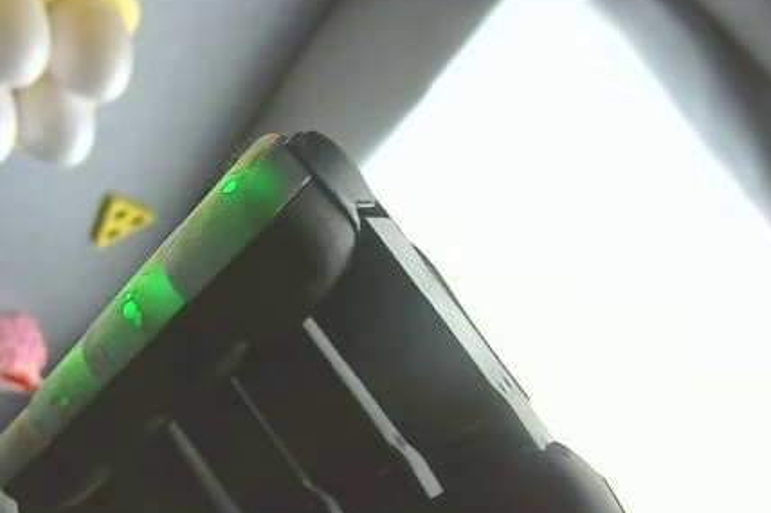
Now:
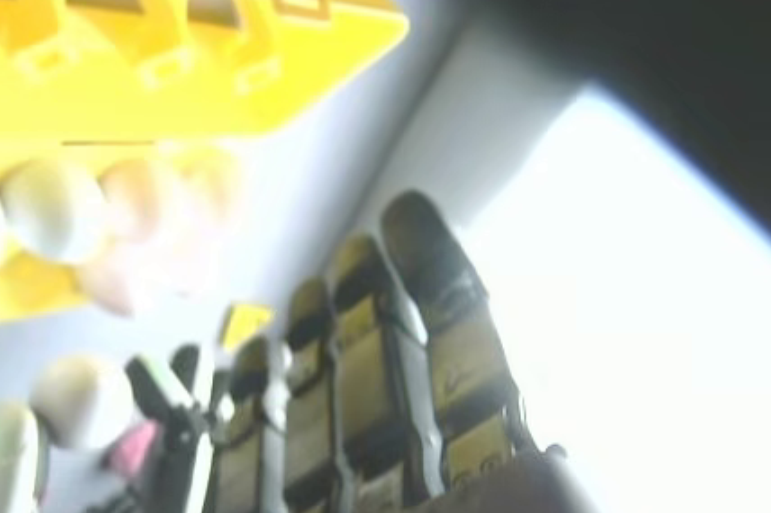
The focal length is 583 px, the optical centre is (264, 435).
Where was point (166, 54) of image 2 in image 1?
out of view
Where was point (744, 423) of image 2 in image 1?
[573, 386]
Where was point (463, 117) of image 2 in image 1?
[369, 40]
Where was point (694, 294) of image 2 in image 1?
[549, 257]
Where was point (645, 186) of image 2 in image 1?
[524, 143]
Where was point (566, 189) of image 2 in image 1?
[454, 135]
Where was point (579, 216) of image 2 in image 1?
[461, 164]
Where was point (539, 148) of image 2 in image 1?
[435, 87]
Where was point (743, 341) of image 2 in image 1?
[583, 308]
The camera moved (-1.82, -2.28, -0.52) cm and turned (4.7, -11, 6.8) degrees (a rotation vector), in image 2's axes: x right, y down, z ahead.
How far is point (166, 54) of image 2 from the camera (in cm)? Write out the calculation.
In image 1: out of view, so can't triangulate
Depth ~ 17.3 cm
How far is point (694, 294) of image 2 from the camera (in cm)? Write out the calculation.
In image 1: (549, 257)
Lens distortion: small
With the camera's turn undone = (549, 257) rotated by (-4.7, 11, -6.8) degrees = (670, 248)
Parallax in y = 248 - 294 = -46 px
Pixels from centre = 248 - 435 = -187 px
Depth = (focal length * move down - pixels from centre * move ahead) / parallax = (583 * (-2.28) - (-187) * (-0.52)) / (-46) = (-1329.24 - 97.24) / (-46) = -1426.48 / (-46) = 31.0 cm
